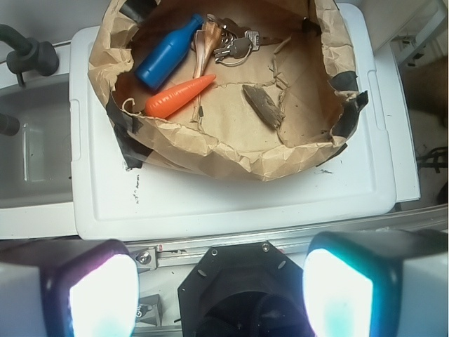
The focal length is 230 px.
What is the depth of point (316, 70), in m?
0.29
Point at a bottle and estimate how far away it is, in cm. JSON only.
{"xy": [168, 52], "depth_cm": 28.6}
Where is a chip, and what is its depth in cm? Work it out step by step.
Pixel: (262, 107)
Edge pixels: (247, 85), (279, 126)
Span in pixels = √((279 − 247)² + (126 − 85)²) = 52 px
Real span ≈ 6.6 cm
Distance = focal length × real span / span in pixels = 230 × 6.6 / 52 = 29.2 cm
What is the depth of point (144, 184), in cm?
29.8
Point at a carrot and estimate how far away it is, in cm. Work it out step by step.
Pixel: (179, 96)
Edge pixels: (175, 85), (186, 104)
Span in pixels = √((186 − 175)² + (104 − 85)²) = 22 px
Real span ≈ 2.6 cm
Distance = focal length × real span / span in pixels = 230 × 2.6 / 22 = 27.2 cm
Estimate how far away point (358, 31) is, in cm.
29.8
